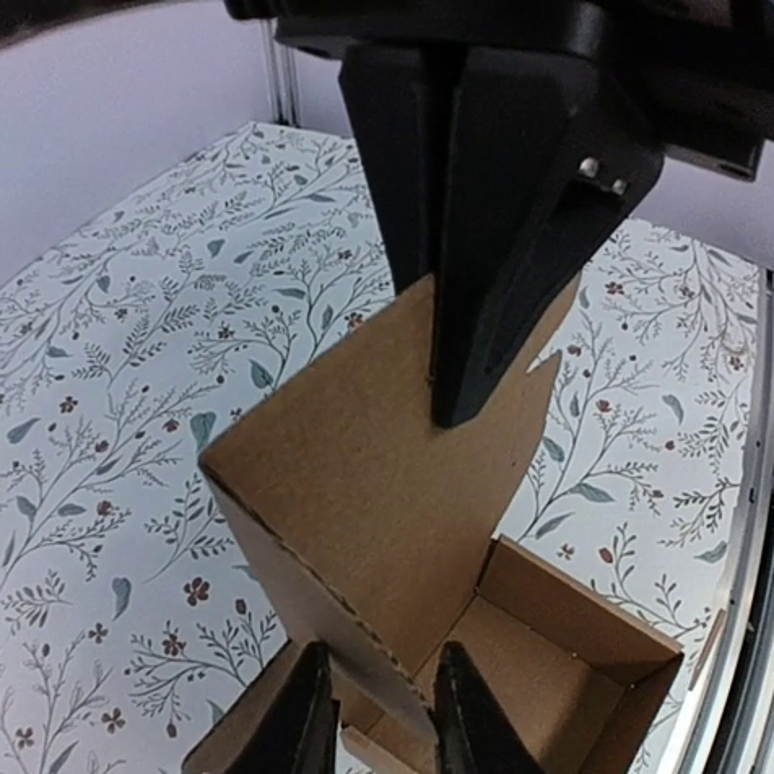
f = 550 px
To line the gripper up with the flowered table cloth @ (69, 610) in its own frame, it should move 7.7 inches left and 6.4 inches down.
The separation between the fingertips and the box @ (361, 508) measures 1.3 inches.
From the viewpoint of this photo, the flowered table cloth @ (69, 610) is 11.2 inches away.
